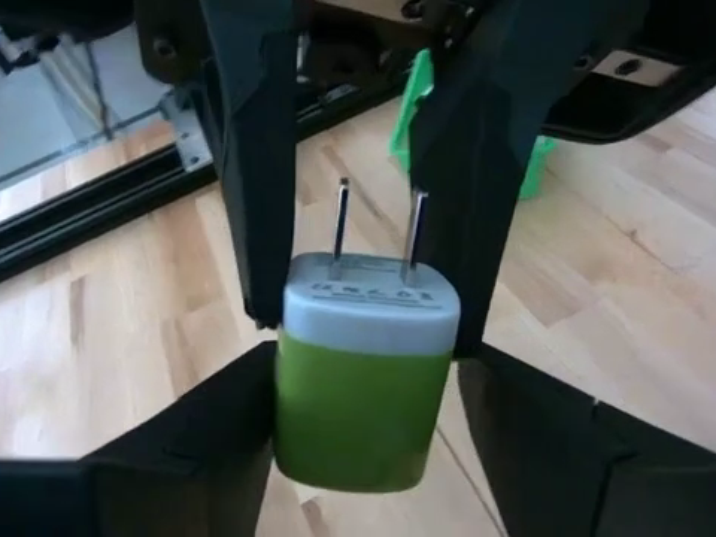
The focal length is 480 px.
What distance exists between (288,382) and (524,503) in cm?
4.3

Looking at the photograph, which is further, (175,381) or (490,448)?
(175,381)

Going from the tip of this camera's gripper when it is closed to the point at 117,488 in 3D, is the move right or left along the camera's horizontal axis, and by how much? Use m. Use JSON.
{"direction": "left", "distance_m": 0.024}

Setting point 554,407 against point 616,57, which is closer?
point 554,407

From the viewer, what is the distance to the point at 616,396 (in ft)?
0.87

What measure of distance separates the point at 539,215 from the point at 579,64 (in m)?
0.27

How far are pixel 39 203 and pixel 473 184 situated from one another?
1.857 feet

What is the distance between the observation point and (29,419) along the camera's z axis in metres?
0.33

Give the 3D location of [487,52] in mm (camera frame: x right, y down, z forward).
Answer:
(25, -43, 98)

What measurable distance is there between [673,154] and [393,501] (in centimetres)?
32.4

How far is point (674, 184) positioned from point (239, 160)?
370 millimetres

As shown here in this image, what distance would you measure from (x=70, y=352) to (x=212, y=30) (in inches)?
14.48

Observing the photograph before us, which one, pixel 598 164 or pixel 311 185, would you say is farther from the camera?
pixel 311 185

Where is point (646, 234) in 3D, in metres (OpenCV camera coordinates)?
(0.192, -0.022, 0.331)

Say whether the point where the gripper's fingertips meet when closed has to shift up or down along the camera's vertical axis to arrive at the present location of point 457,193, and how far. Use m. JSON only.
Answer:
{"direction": "up", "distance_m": 0.035}

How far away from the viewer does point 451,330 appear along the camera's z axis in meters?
0.08

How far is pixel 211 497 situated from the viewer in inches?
2.35

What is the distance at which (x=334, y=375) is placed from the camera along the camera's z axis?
0.260ft

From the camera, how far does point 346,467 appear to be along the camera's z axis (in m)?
0.08

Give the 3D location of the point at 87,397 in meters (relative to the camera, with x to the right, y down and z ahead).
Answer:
(-0.195, 0.093, 0.335)

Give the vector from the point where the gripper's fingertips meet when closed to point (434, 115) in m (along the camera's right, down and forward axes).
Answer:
(0.015, -0.057, 0.009)

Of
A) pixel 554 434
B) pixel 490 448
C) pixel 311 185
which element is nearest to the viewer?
pixel 554 434

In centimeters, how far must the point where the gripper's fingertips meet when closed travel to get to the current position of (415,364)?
3.1

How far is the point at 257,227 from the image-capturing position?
79mm

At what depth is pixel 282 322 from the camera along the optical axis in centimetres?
8.1

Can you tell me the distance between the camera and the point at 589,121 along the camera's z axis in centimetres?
14.8

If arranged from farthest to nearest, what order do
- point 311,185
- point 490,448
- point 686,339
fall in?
point 311,185 > point 686,339 > point 490,448
